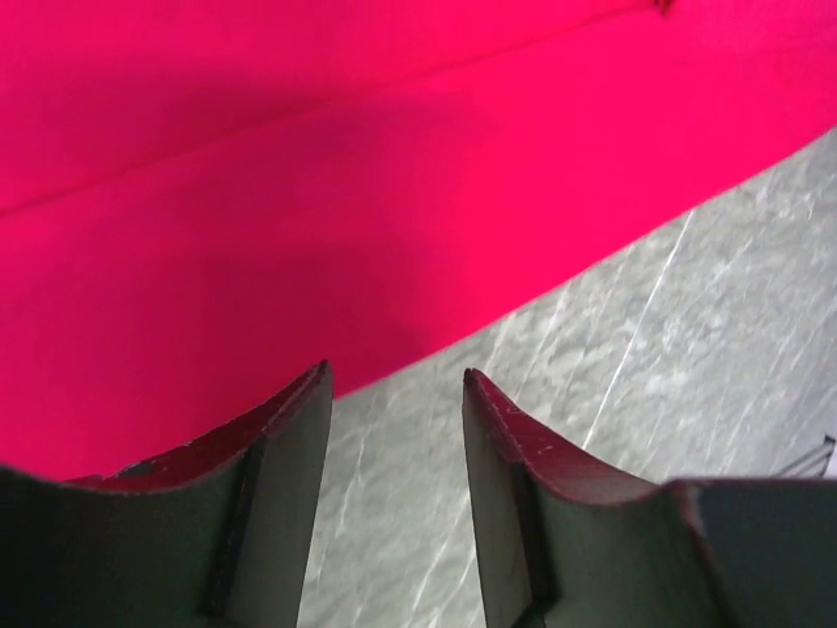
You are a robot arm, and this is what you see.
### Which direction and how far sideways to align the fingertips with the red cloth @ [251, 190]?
Best guess: 1.7 inches to the left.

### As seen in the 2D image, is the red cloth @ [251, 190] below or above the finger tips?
The red cloth @ [251, 190] appears above the finger tips in the 2D image.

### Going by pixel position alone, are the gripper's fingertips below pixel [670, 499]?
No.

